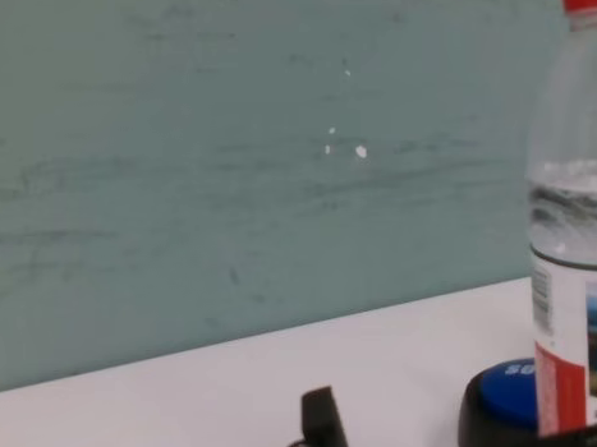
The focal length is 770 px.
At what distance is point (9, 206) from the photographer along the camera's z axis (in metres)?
0.492

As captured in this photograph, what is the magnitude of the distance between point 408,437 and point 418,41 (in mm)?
294

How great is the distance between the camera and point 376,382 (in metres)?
0.468

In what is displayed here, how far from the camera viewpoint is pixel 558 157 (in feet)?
0.846

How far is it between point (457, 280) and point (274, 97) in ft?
0.695

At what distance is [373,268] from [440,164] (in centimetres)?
9.5

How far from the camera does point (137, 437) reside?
1.416ft

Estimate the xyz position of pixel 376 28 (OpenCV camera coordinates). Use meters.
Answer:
(0.056, -0.139, 0.548)

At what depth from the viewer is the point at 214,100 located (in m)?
0.520

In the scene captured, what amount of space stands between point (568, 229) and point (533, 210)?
0.056ft

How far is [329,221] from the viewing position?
1.858 feet

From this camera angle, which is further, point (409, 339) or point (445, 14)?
point (445, 14)

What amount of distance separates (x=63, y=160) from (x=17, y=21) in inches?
3.45

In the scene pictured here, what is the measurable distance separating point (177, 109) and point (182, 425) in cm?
20.6

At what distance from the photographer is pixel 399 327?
55.0 cm

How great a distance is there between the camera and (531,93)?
0.601 metres

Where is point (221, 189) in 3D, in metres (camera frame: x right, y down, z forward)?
(-0.053, -0.024, 0.535)

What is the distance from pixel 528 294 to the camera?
0.593 metres

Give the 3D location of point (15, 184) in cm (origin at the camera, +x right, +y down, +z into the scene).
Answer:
(-17.8, -2.5, 49.1)

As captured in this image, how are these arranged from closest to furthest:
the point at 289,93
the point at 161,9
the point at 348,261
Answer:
the point at 161,9 → the point at 289,93 → the point at 348,261

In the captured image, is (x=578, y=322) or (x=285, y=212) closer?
(x=578, y=322)

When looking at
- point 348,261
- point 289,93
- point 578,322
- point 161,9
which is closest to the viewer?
point 578,322

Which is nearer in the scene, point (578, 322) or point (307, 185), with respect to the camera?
point (578, 322)
